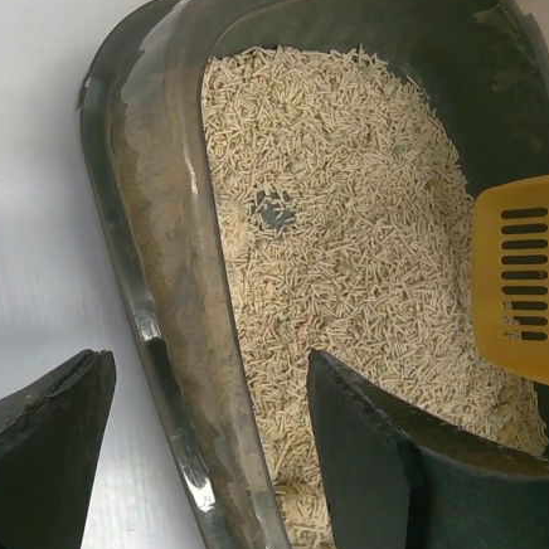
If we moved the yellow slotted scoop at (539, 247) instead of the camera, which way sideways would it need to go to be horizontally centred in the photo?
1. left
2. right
1
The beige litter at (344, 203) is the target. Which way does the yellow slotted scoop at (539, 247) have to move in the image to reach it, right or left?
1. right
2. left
2
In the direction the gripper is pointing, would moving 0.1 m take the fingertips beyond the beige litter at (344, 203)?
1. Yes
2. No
2
